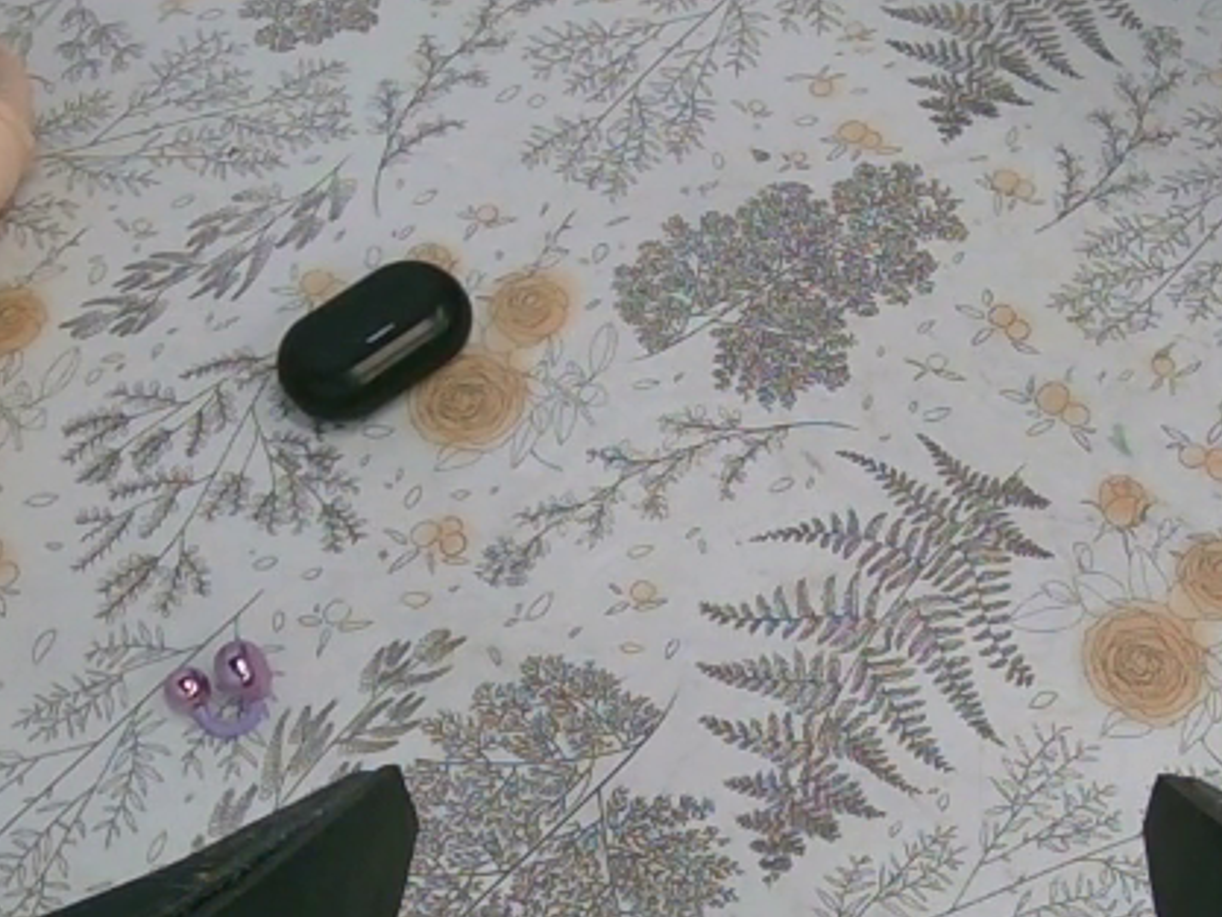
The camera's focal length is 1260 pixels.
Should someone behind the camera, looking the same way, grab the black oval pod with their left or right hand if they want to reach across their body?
right
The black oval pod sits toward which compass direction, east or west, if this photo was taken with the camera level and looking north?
west
